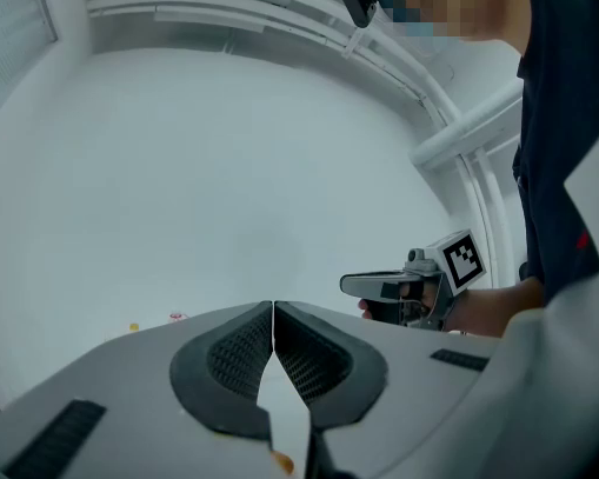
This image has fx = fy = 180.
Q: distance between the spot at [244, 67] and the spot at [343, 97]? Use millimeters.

Looks like 847 millimeters.

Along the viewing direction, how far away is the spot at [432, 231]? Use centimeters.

About 132.4 centimeters from the camera.

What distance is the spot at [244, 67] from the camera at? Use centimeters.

I'd say 86.3 centimeters.

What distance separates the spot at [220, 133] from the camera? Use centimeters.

Looks like 70.9 centimeters.

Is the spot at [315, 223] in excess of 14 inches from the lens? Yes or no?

yes

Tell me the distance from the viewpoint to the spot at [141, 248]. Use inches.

Looks like 19.5 inches.

